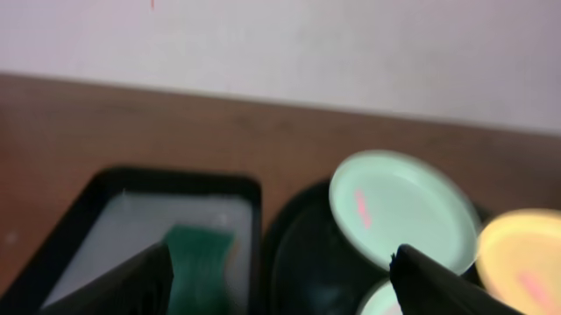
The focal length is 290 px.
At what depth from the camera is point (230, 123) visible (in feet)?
1.64

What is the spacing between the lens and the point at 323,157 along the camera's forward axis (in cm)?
45.6

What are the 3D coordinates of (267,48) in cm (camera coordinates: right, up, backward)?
(-2.8, 21.0, -54.6)

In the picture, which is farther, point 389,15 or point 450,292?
point 389,15

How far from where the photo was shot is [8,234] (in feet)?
0.91

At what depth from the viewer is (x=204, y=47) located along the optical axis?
54.2cm

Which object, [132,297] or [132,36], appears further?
[132,36]

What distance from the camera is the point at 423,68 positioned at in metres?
0.58

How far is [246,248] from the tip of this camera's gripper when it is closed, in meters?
0.21

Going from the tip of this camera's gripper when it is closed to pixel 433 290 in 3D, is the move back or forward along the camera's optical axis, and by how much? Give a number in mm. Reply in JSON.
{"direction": "back", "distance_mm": 26}

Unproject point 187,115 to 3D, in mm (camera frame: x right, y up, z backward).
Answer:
(-169, 74, -503)

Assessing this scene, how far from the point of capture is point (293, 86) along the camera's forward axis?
593mm

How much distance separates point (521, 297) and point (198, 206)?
353mm

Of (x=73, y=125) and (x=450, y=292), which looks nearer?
(x=450, y=292)

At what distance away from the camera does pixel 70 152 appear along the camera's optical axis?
1.264ft

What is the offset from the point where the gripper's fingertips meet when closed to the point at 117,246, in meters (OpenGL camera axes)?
(-0.162, -0.054, -0.185)

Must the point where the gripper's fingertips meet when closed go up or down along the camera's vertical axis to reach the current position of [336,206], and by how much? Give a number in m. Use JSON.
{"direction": "down", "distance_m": 0.024}

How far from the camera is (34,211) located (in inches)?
11.87

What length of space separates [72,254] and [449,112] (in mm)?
717

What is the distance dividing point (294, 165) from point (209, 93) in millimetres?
271

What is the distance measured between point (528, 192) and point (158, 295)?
1.851 feet

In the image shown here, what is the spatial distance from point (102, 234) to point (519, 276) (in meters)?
0.44

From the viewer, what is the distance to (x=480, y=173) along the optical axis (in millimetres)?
478

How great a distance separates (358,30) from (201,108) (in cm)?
32.9

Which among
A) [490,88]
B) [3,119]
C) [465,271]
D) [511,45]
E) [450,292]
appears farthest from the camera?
[490,88]

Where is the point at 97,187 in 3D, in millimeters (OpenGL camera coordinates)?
(-204, -33, -312)

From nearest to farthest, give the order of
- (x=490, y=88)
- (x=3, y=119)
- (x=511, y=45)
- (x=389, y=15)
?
(x=3, y=119) < (x=389, y=15) < (x=511, y=45) < (x=490, y=88)
